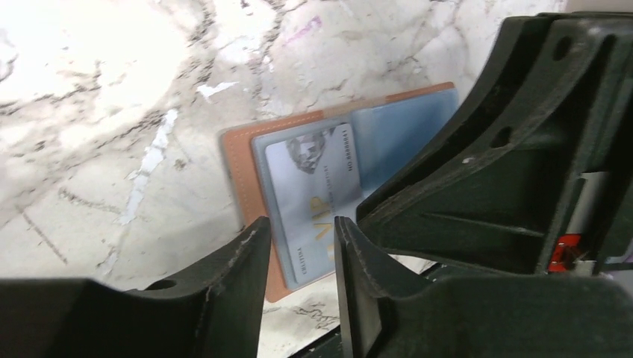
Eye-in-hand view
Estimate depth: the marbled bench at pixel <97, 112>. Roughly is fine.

Around 14 centimeters.

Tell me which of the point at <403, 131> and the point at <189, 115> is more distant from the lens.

The point at <403, 131>.

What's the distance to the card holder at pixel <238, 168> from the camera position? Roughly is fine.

Around 17 centimeters.

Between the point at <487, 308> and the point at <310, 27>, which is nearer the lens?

The point at <487, 308>.

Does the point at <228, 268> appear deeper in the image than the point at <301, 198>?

No.

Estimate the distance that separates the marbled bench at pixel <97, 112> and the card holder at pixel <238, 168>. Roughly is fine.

Around 7 centimeters.

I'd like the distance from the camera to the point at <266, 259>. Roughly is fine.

Around 14 centimeters.

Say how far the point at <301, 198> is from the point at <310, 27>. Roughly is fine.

Around 9 centimeters.

